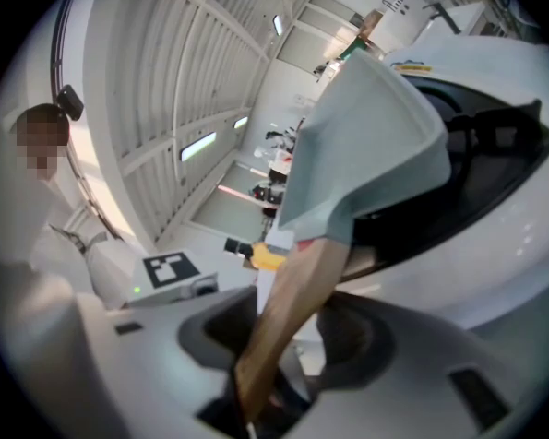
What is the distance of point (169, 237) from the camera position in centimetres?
272.0

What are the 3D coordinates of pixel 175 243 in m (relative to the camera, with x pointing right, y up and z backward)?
(-2.237, -0.545, -2.808)

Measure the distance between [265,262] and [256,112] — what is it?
228.66 inches

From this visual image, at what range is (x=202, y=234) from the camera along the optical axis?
3.181 m

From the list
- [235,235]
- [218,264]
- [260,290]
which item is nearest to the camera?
[260,290]

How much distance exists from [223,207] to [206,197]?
0.627 meters

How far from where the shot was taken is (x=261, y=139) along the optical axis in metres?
5.032

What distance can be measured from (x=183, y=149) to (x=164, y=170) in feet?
1.872

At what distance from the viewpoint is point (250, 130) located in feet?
15.899

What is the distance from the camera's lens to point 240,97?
3.485 m

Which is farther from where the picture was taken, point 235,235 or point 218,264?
point 235,235

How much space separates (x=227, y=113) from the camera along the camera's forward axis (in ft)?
10.575

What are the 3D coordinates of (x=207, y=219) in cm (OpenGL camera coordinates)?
(-183.0, 1.4, -361.9)

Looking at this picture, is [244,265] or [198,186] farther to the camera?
[198,186]

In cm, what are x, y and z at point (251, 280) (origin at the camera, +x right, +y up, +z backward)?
(-52.8, -136.8, -295.6)

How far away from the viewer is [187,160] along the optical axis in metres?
2.756

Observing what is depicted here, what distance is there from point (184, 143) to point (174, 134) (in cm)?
81.5

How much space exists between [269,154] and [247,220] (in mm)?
3725

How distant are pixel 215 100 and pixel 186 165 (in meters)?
1.621

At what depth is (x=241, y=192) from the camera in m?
4.674

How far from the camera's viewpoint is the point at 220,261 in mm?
2985

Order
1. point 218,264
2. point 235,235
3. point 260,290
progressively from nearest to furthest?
point 260,290
point 218,264
point 235,235
